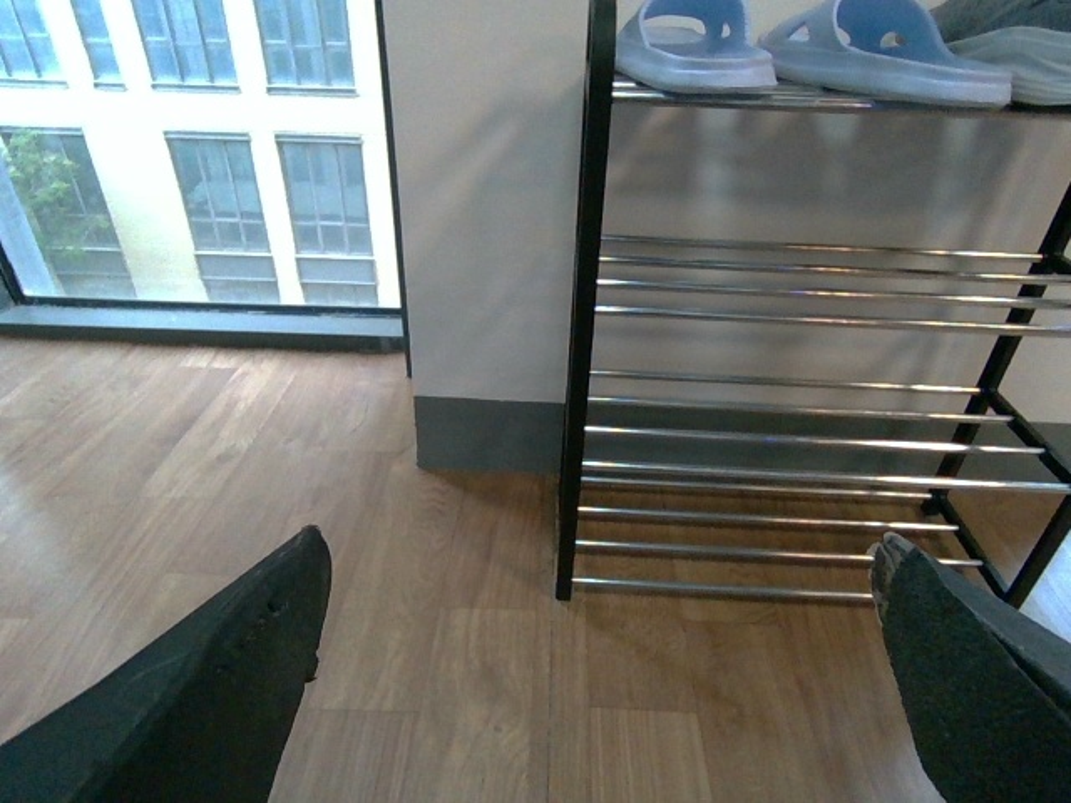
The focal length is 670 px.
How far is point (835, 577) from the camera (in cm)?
76.1
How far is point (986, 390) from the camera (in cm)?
85.8
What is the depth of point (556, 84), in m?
0.657
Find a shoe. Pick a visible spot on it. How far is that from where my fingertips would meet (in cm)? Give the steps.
Where the fingertips would meet: pixel (593, 552), depth ≈ 10.2 cm
Shoe: pixel (671, 54), depth ≈ 47.2 cm
Forward = object depth − fingertip depth = 47.2 − 10.2 = 37.0 cm
Right of the fingertips ≈ 8.8 cm
Down from the fingertips ≈ -27.5 cm
Total distance = √(forward² + right² + down²) = √(37.0² + 8.8² + (-27.5)²) = 46.9 cm
